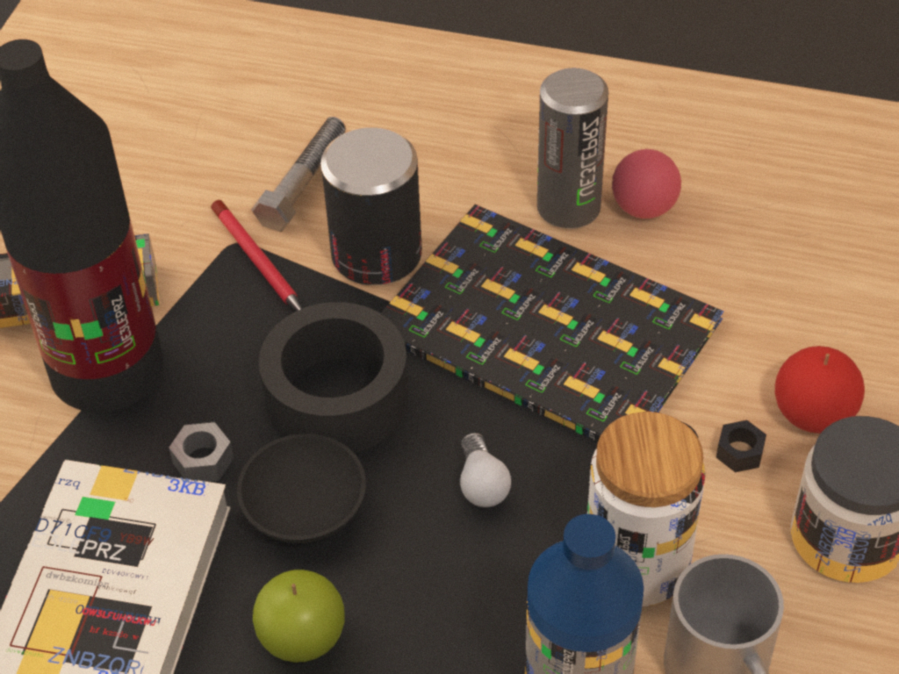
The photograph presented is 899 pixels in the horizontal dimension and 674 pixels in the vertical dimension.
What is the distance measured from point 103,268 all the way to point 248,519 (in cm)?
20.0

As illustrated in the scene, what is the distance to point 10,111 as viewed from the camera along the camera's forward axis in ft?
3.463

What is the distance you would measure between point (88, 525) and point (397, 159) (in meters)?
0.358

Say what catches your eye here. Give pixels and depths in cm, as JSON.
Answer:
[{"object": "jar", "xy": [851, 501], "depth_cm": 107.3}]

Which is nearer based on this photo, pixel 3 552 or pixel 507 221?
pixel 3 552

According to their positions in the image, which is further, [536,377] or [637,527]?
[536,377]

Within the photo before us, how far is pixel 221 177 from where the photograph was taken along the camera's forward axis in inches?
55.62

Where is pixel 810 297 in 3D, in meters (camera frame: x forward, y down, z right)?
(1.311, -0.032, 0.286)

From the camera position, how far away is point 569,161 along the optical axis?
130.1 centimetres

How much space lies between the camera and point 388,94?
1477 mm

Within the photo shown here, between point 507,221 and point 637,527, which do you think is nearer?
point 637,527

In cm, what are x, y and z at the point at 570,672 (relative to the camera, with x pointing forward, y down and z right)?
(101.1, 20.5, 7.4)

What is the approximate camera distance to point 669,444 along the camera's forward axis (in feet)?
3.463

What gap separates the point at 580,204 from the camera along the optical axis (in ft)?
4.392

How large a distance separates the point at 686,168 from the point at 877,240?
171 millimetres

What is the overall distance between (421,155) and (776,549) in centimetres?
47.6

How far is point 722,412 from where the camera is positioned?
1239mm

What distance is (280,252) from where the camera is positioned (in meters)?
1.355
